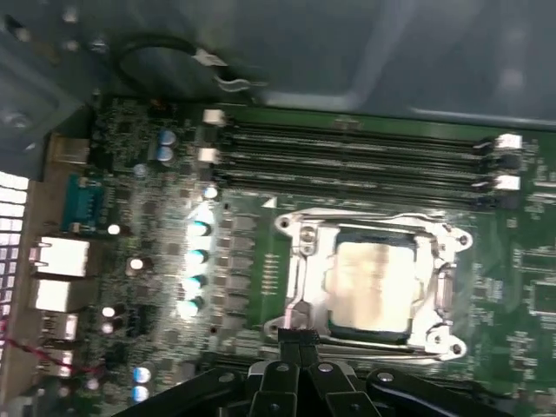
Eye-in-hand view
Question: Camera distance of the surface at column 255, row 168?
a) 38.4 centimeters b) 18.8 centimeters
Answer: b)

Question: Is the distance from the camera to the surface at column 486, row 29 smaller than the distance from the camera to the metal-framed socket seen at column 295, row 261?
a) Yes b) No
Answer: a)

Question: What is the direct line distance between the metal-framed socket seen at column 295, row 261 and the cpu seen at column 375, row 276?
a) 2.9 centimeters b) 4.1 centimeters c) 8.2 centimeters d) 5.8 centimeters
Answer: b)

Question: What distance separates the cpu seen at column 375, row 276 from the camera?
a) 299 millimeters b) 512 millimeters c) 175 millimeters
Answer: c)

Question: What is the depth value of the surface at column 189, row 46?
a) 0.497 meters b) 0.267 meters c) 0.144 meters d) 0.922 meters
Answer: c)

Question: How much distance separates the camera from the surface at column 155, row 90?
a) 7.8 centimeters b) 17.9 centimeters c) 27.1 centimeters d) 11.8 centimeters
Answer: b)

